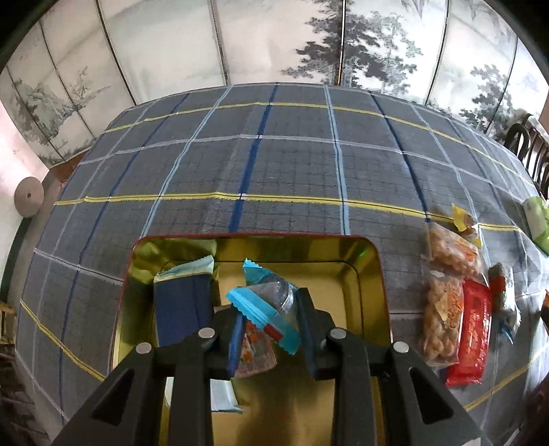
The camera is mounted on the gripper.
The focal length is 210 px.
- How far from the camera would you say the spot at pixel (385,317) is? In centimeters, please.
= 10.7
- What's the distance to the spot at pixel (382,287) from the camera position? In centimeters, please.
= 11.5
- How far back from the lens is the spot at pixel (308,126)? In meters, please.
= 0.283
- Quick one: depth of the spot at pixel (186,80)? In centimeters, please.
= 73.8
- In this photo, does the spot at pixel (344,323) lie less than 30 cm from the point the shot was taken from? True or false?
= True
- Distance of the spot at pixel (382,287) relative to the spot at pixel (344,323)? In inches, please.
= 2.2
